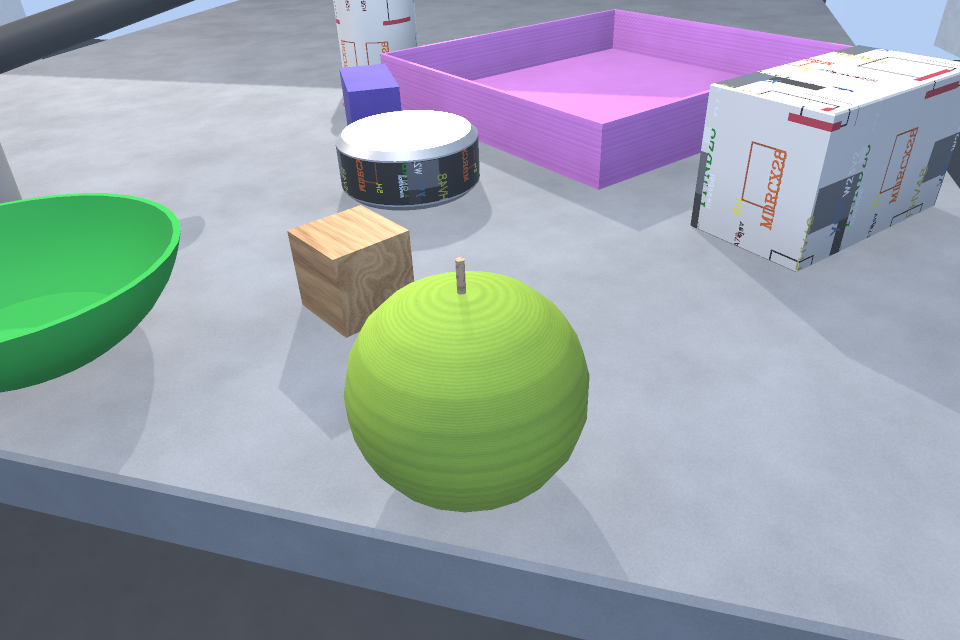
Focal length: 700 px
> Tell me the distance between the camera and the cube seen at column 350, row 265.
27.9 cm
> Which sits in front relative to the camera, pixel column 30, row 544 or pixel column 918, row 193?
pixel column 918, row 193
> What is the direct line distance between the tray seen at column 591, row 84 and the cube seen at column 350, row 265?
39.7 cm
